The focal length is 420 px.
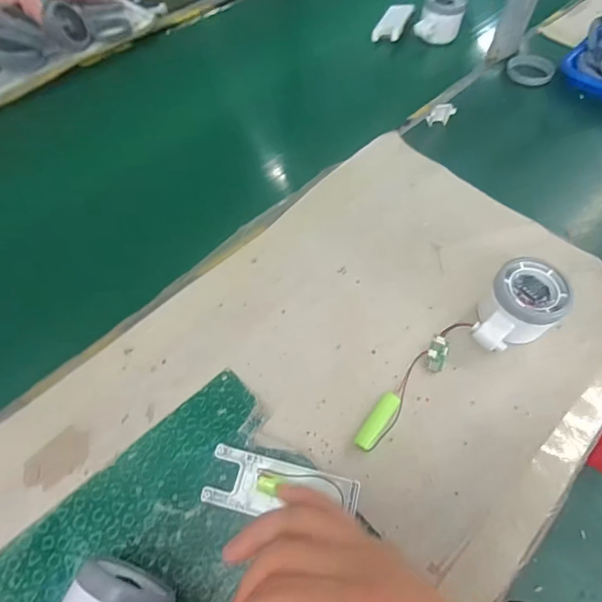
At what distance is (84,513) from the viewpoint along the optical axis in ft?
0.972

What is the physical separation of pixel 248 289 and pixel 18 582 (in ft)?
0.868

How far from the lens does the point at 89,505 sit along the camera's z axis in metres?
0.300

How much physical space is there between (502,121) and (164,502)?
58.3cm

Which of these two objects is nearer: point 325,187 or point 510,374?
point 510,374

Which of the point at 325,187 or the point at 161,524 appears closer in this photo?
the point at 161,524

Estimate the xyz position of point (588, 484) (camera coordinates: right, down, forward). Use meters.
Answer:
(0.674, 0.429, 0.987)

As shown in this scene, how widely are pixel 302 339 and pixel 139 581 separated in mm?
203

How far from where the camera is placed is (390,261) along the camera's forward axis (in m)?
0.418

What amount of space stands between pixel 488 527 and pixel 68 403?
0.329m

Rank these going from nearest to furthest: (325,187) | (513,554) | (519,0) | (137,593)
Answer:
(137,593)
(513,554)
(325,187)
(519,0)

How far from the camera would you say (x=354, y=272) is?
0.408 meters

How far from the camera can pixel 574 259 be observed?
41.5cm

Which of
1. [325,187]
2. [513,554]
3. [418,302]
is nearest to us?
[513,554]

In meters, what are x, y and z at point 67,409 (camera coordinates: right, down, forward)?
(-0.186, 0.086, 0.336)

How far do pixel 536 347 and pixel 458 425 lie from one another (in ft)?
0.349

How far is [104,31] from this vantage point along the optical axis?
621mm

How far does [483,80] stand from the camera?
0.569 metres

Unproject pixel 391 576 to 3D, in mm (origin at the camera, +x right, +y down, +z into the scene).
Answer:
(37, 112, 172)

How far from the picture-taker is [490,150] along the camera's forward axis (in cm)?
55.7

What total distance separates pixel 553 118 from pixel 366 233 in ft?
1.089

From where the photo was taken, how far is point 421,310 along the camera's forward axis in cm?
38.6

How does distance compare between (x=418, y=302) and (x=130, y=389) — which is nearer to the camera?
(x=130, y=389)
